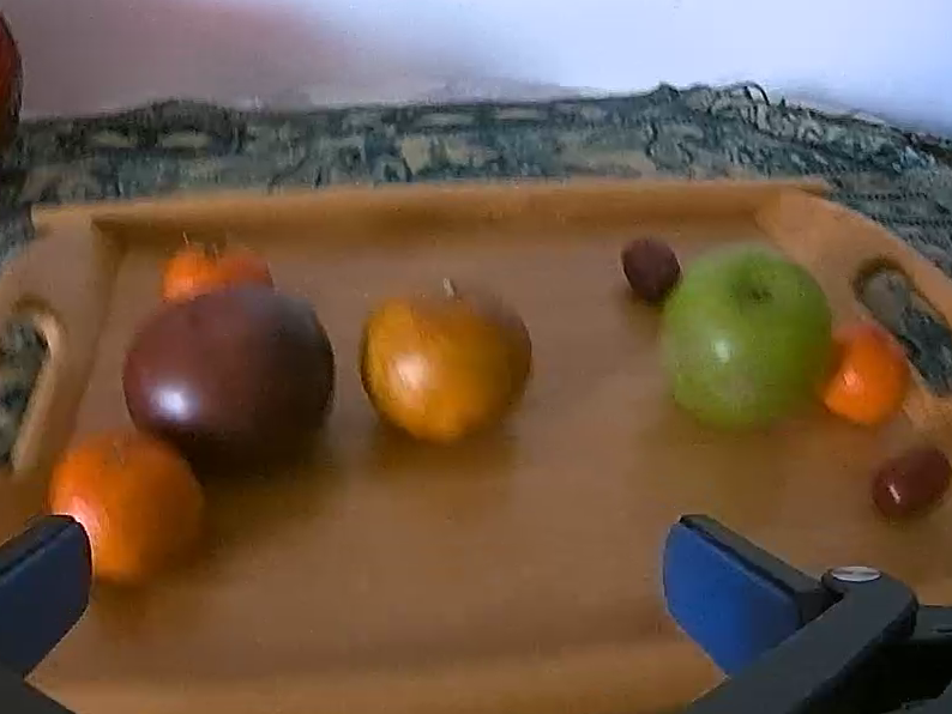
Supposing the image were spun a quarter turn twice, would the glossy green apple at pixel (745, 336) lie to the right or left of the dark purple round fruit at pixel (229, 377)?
left

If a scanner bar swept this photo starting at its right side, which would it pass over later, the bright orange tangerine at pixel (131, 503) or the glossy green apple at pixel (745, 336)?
the bright orange tangerine

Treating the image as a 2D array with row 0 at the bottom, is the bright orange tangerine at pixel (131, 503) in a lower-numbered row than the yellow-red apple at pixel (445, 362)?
yes

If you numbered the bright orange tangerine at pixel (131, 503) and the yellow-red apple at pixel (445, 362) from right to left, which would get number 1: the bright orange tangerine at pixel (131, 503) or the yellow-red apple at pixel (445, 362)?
the yellow-red apple

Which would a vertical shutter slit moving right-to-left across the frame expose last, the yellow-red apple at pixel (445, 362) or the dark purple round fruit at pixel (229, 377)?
the dark purple round fruit

